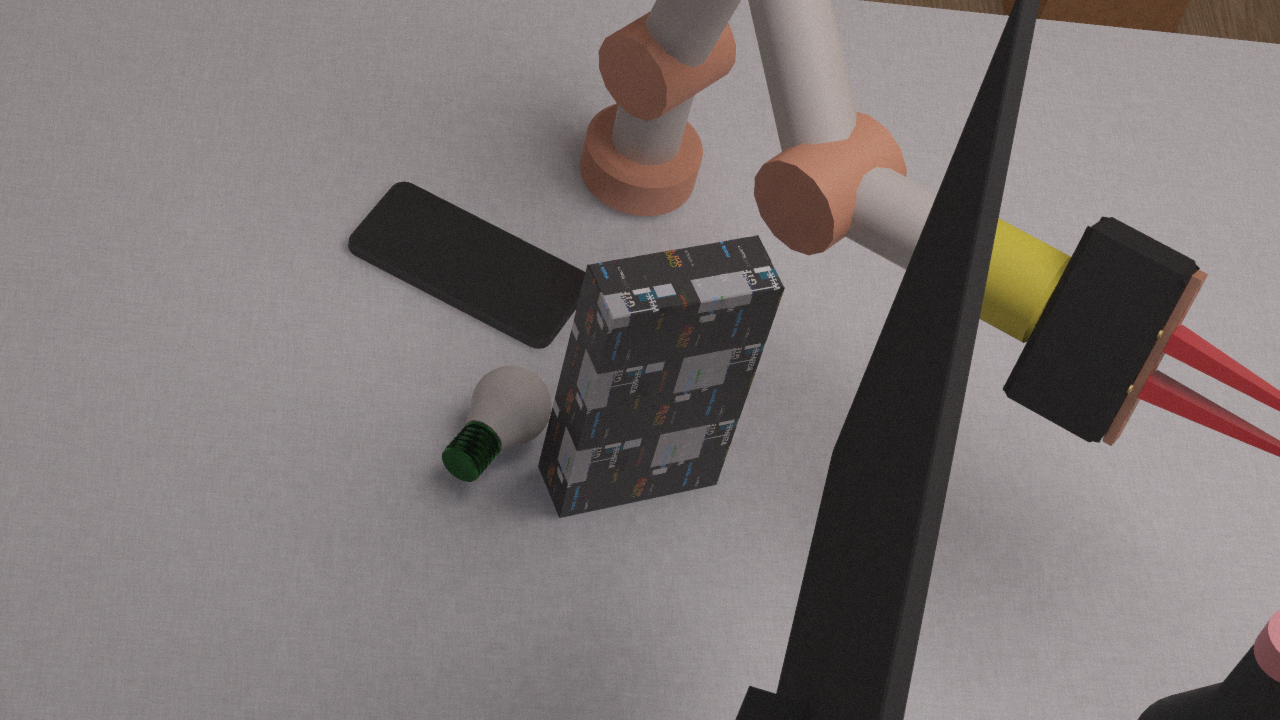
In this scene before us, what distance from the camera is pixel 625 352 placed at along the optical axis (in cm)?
127.2

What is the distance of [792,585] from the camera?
1.39m

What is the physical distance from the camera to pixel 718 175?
5.183ft

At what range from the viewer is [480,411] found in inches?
54.23

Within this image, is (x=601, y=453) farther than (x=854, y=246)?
No

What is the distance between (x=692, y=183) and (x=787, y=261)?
80mm

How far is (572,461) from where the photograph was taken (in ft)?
4.41

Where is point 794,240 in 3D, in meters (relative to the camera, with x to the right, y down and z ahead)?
(0.086, -0.067, 1.327)

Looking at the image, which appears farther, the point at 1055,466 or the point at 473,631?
the point at 1055,466

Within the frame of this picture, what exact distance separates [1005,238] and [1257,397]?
157mm

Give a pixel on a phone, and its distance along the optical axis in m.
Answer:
(469, 264), 1.483 m

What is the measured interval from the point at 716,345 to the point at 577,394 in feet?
0.27

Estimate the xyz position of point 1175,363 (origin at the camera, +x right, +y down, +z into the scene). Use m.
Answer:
(0.349, 0.002, 1.548)

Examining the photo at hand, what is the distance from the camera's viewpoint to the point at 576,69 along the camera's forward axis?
5.309ft

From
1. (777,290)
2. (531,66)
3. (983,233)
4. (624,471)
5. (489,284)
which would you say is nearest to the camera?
(983,233)

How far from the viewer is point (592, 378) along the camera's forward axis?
4.223 feet

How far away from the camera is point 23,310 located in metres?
1.41

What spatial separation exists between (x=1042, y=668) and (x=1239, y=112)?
0.53 meters
